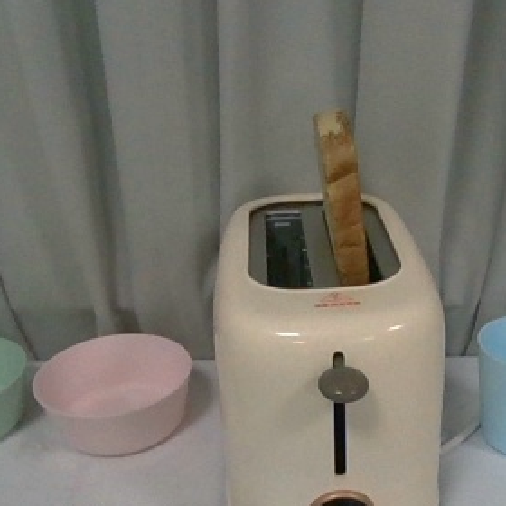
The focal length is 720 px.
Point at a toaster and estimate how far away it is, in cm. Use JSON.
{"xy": [329, 365], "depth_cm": 36.8}
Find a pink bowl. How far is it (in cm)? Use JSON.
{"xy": [112, 389], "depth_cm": 59.1}
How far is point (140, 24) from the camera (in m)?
0.463
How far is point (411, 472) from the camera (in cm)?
40.8
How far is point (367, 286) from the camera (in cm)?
40.0
